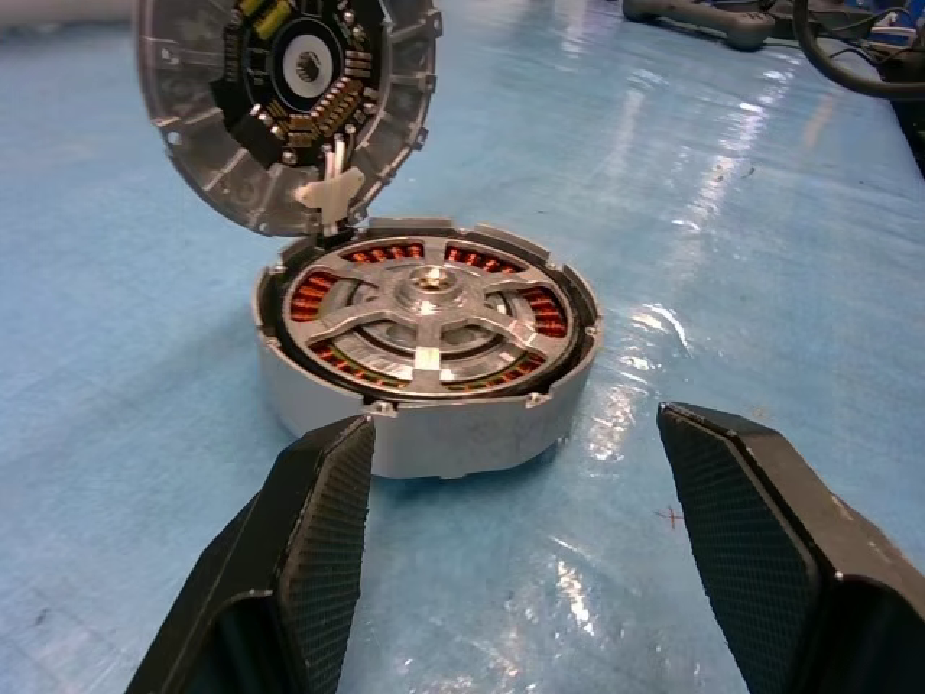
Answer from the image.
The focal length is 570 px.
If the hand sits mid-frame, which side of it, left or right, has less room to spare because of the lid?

left

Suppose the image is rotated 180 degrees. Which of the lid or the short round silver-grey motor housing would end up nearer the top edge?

the short round silver-grey motor housing

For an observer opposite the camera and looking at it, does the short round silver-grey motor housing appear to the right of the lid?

no

